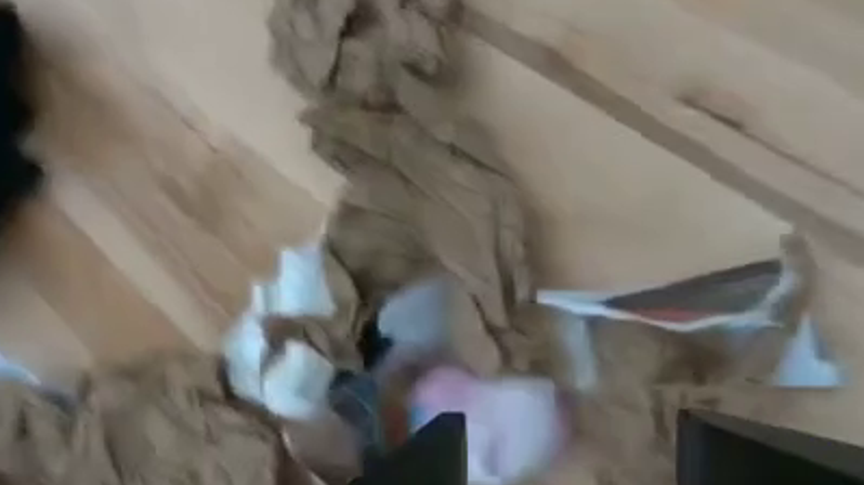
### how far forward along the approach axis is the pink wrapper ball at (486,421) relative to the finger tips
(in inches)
Around 4.2 inches forward.

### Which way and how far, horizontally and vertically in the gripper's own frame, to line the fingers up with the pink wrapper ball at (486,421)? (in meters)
The gripper should go 0.017 meters to the left and 0.056 meters down.

